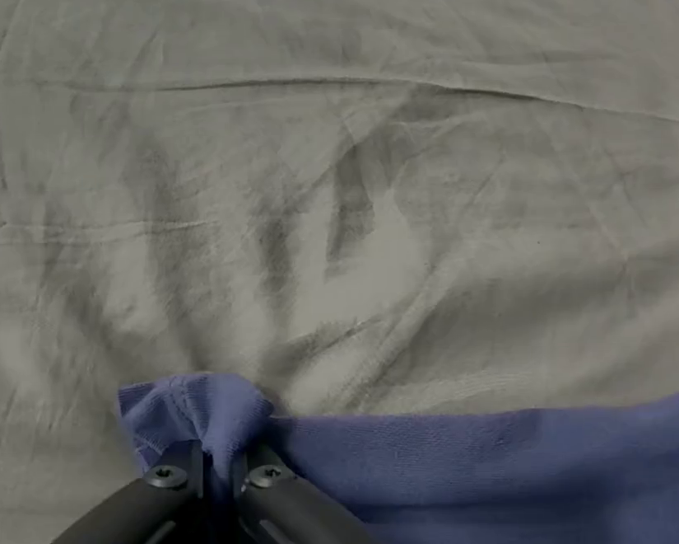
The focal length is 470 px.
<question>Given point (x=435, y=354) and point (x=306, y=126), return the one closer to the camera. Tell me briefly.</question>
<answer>Point (x=435, y=354).</answer>
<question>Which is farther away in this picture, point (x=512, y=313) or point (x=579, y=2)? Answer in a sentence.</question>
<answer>My answer is point (x=579, y=2).</answer>
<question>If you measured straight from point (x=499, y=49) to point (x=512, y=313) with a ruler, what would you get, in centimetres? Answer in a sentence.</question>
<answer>They're about 13.6 centimeters apart.</answer>
